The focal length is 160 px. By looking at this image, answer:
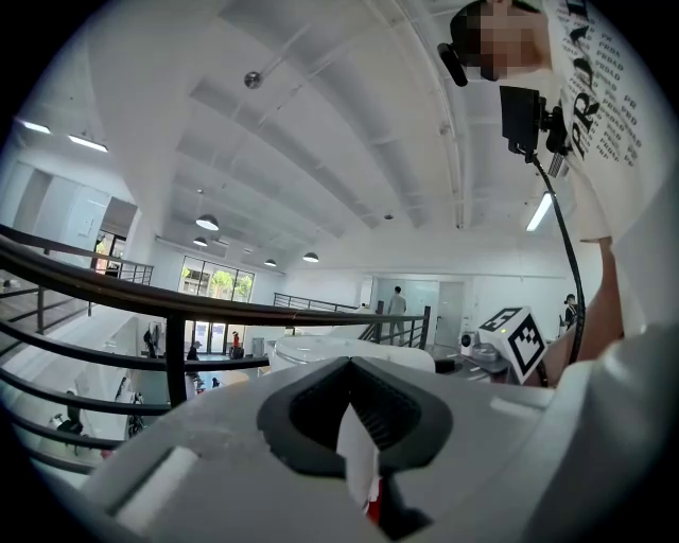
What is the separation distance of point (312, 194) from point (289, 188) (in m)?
0.604

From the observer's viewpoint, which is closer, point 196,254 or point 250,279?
point 196,254

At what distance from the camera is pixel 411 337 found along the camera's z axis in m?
2.456

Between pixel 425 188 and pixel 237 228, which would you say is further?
pixel 237 228

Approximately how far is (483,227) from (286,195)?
5097 millimetres

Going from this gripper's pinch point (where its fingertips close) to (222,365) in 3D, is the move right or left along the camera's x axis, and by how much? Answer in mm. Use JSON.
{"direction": "left", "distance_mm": 430}

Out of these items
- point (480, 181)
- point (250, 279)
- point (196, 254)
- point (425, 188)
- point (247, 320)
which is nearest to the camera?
point (247, 320)

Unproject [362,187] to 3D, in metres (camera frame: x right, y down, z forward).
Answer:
(0.419, -1.991, 3.275)

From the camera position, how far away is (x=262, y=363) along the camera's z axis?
58.0 centimetres

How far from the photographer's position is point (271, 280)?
21.843 feet

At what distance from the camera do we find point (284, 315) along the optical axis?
0.631 m

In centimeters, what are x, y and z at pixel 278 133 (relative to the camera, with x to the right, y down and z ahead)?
(-111.2, -245.5, 207.4)

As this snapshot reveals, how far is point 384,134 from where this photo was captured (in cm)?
187.8

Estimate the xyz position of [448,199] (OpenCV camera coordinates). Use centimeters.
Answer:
(220.5, -161.3, 282.5)

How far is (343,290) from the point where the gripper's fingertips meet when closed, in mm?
5200

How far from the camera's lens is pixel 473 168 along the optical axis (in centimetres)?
185.1

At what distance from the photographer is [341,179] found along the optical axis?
10.327ft

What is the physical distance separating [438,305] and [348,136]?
215.63 inches

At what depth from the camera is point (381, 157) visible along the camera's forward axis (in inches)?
90.77

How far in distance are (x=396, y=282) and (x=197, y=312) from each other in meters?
6.118

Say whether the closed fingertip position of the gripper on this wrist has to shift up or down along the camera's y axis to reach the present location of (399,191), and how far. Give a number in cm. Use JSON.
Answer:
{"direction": "up", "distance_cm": 181.3}

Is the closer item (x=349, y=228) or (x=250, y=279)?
(x=349, y=228)

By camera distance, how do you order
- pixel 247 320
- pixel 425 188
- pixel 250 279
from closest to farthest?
pixel 247 320, pixel 425 188, pixel 250 279

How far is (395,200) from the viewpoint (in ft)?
11.341

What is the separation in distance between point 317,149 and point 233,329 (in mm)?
7477

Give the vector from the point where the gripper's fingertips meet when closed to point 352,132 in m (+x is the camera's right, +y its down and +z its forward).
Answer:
(0.124, -2.122, 1.712)

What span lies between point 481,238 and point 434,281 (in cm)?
236.4
